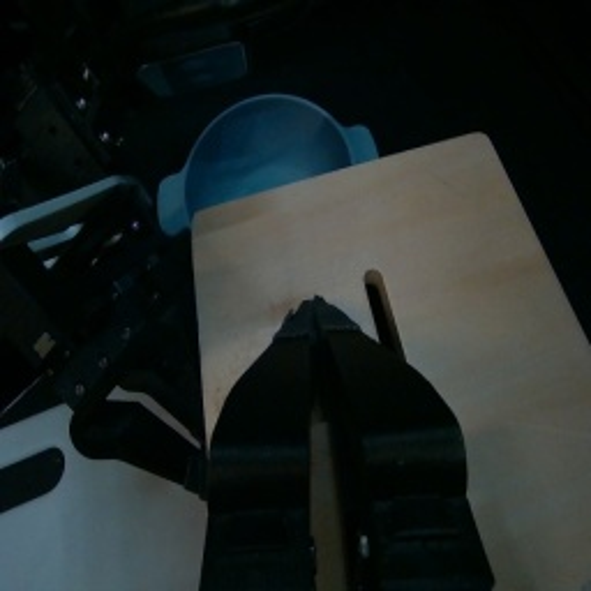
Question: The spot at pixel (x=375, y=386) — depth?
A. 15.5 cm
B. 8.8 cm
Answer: B

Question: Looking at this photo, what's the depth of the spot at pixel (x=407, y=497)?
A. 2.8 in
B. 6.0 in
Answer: A

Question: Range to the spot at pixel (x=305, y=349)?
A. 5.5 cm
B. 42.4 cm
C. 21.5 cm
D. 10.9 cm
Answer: D

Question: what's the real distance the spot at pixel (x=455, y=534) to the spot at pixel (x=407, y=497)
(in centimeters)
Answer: 1.0 cm

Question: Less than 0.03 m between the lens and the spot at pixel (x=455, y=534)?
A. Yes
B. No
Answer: B

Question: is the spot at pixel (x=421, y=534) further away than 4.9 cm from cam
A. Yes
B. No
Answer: A

